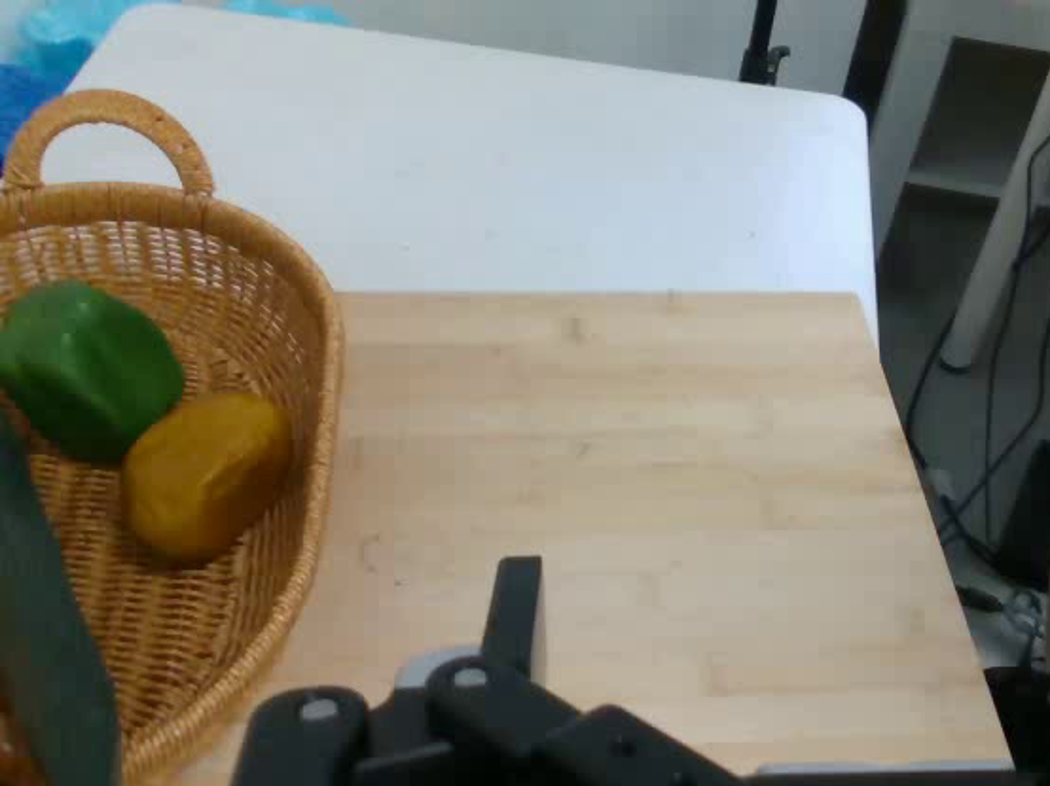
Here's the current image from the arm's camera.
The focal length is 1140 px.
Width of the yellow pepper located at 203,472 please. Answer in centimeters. The physical width of the yellow pepper located at 203,472 comes out to 8.8 cm.
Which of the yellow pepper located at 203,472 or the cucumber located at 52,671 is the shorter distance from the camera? Of the yellow pepper located at 203,472 and the cucumber located at 52,671, the one in front from the camera's view is the cucumber.
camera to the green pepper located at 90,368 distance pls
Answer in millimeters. The green pepper located at 90,368 sits 551 mm from the camera.
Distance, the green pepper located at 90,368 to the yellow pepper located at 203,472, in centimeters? The distance of the green pepper located at 90,368 from the yellow pepper located at 203,472 is about 7.8 cm.
